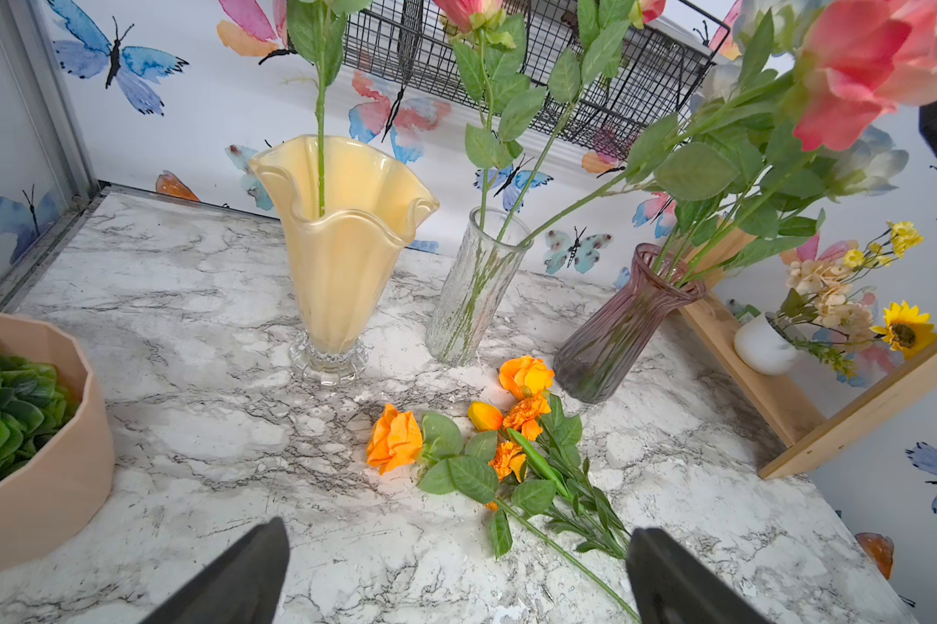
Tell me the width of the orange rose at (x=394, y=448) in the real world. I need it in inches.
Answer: 2.0 in
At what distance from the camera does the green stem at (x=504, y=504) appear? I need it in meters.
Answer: I'd estimate 0.388 m.
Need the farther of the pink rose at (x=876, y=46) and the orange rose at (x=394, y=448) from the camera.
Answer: That's the orange rose.
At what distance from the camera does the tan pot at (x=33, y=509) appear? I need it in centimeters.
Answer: Somewhere near 22.5 cm.
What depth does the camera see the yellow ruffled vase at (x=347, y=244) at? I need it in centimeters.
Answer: The depth is 28.8 cm.
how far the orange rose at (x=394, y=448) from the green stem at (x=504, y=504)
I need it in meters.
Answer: 0.130 m
